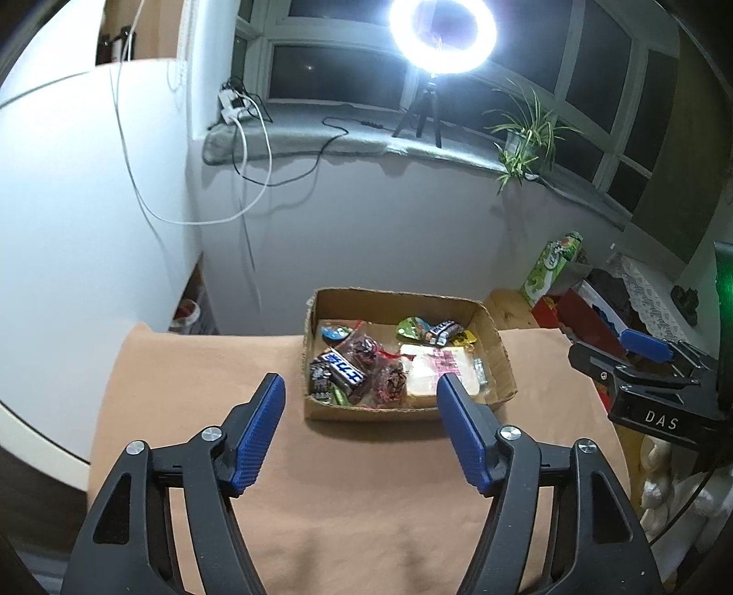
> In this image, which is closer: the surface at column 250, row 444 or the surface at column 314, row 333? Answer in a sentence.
I'd say the surface at column 250, row 444.
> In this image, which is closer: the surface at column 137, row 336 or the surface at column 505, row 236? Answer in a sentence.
I'd say the surface at column 137, row 336.
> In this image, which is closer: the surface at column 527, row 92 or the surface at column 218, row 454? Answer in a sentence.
I'd say the surface at column 218, row 454.
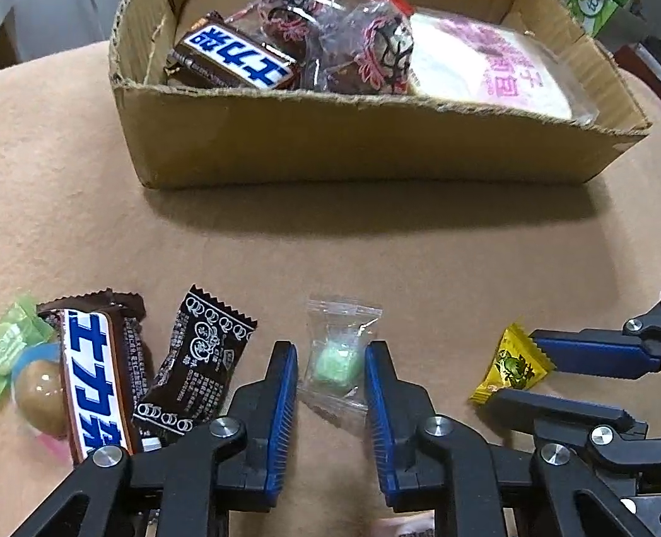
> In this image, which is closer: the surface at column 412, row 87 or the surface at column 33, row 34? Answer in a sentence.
I'd say the surface at column 412, row 87.
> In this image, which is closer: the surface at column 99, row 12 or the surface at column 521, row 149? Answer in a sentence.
I'd say the surface at column 521, row 149.
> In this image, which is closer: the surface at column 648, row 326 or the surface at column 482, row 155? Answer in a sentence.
I'd say the surface at column 648, row 326.
